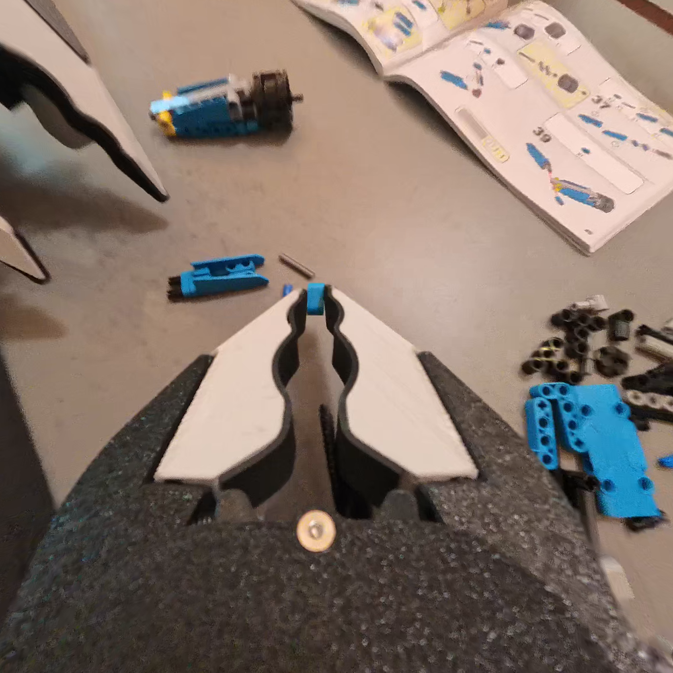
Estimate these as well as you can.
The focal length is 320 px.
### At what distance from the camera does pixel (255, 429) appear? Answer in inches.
2.9 inches.

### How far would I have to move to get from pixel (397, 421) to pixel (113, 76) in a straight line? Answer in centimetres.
31.7 centimetres.

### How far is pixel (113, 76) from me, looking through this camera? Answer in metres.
0.226 metres.

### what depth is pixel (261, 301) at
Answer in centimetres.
17.9 centimetres.

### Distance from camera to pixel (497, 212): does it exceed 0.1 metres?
Yes.

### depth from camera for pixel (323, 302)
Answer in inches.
5.8 inches.

